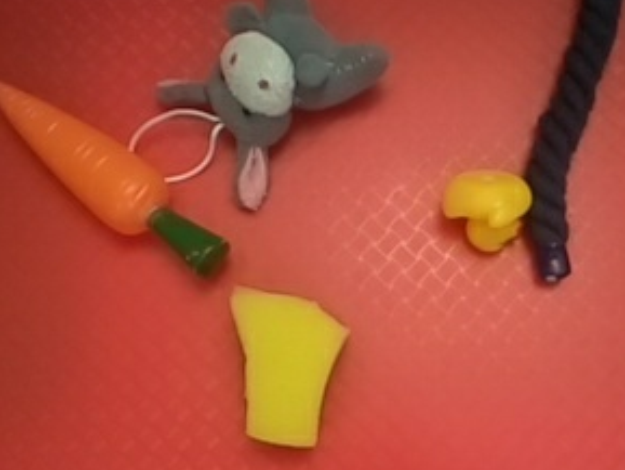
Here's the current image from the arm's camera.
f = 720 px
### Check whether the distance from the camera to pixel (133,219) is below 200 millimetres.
No

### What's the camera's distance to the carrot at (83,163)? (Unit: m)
0.319 metres

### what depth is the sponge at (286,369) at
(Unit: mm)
291 millimetres

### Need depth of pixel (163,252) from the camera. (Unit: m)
0.321 metres

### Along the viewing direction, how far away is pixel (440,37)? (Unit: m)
0.328 metres

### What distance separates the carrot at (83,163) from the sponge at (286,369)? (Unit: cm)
12.2 centimetres

